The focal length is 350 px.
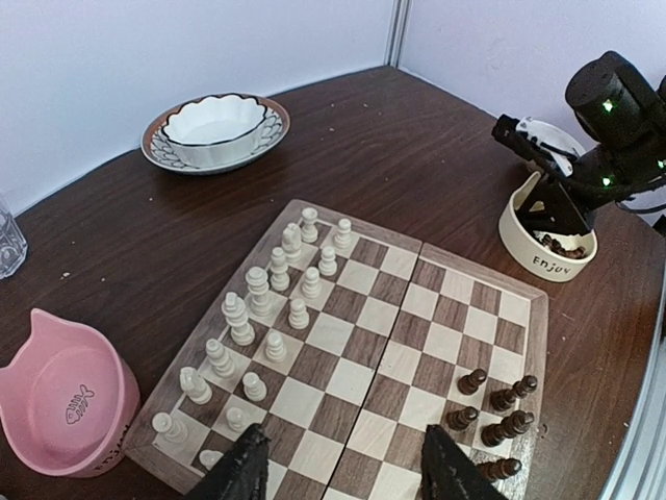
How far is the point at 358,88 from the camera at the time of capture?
24.58 inches

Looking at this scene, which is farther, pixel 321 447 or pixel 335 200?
pixel 335 200

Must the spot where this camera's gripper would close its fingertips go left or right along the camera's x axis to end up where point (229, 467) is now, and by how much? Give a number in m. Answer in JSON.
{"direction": "left", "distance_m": 0.027}

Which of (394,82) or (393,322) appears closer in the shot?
(393,322)

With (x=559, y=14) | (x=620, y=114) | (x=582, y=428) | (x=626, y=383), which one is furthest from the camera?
(x=559, y=14)

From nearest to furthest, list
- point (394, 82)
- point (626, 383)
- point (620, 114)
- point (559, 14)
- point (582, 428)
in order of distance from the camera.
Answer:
point (620, 114) → point (582, 428) → point (626, 383) → point (559, 14) → point (394, 82)

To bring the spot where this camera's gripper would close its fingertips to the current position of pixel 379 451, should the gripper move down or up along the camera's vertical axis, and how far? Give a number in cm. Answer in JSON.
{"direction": "down", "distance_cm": 7.8}

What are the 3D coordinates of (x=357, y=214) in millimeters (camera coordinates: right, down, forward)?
(17, -52, 394)

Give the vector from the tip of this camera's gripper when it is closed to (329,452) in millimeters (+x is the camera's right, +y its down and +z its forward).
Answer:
(-10, 76, 118)

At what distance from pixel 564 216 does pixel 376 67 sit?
0.594 m

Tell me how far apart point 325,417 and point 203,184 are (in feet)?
1.032

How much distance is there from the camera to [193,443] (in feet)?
0.669

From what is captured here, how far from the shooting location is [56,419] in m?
0.203

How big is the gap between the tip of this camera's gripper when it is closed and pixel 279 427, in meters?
0.147

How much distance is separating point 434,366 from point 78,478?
30.4 cm

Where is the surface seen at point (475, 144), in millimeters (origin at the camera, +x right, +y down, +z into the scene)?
(218, -191, 529)

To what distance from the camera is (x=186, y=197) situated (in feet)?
1.276

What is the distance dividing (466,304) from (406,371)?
0.289 feet

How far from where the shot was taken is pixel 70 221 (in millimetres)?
351

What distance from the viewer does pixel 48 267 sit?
305mm

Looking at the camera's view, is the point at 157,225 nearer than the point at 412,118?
Yes

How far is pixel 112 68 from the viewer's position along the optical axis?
364mm

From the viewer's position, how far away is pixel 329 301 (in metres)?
0.288

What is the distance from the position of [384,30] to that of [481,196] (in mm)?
517

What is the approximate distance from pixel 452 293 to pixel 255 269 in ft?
0.569

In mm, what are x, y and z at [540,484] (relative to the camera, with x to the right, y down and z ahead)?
(164, 186, 218)

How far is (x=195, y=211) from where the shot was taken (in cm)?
37.4
